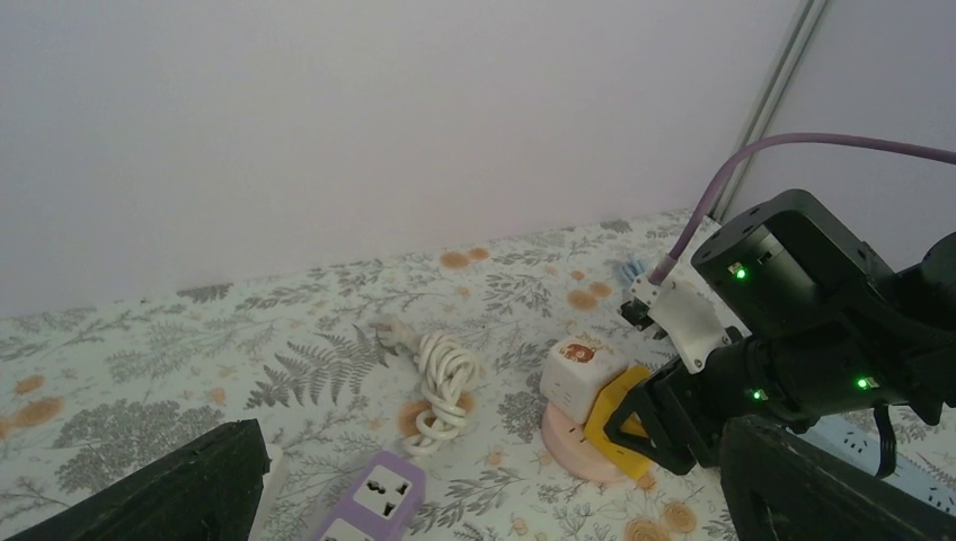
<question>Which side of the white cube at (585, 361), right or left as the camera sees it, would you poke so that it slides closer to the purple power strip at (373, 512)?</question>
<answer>Right</answer>
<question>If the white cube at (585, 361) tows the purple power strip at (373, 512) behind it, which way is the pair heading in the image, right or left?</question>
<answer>Right</answer>
